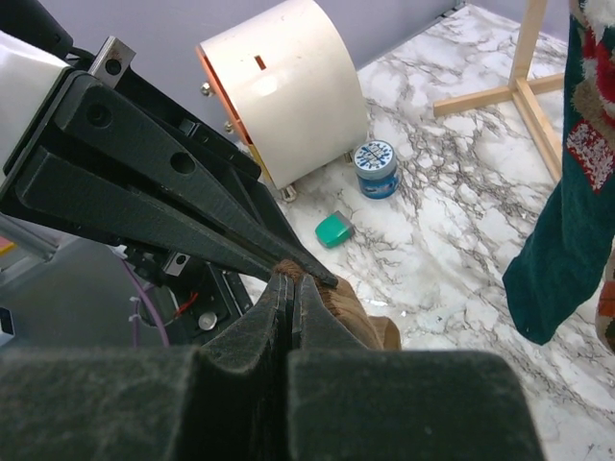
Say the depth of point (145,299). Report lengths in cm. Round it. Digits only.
60

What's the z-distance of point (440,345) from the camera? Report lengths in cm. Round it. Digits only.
47

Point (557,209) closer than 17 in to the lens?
yes

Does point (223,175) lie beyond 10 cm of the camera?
yes

